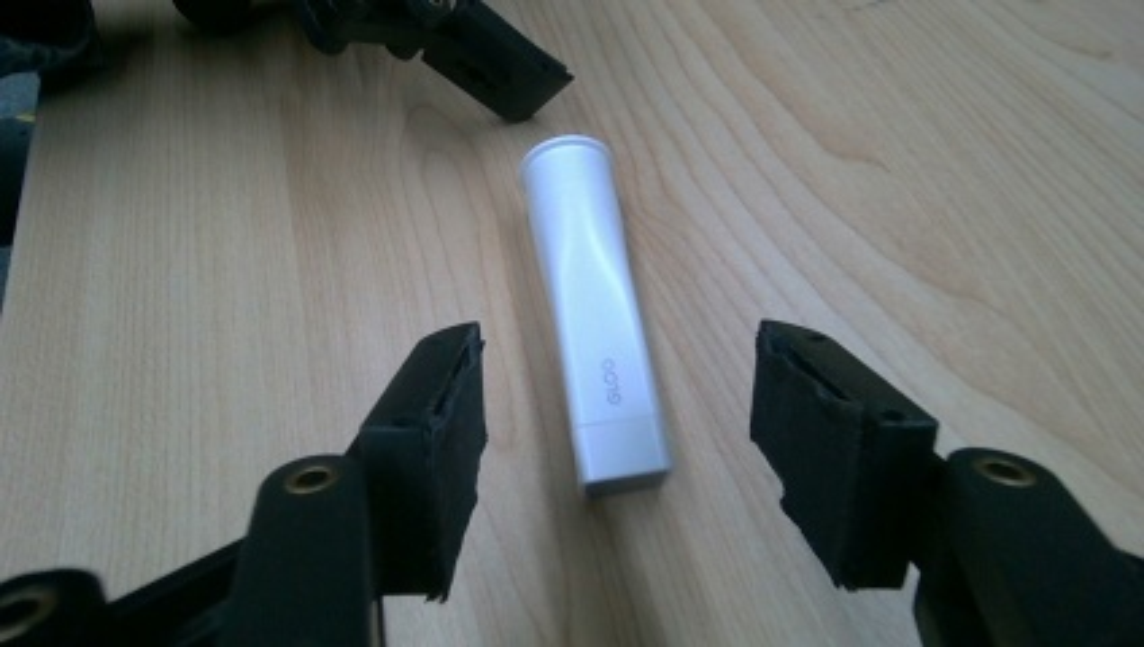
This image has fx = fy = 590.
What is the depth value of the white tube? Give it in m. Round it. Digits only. 0.13
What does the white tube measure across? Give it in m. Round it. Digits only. 0.02
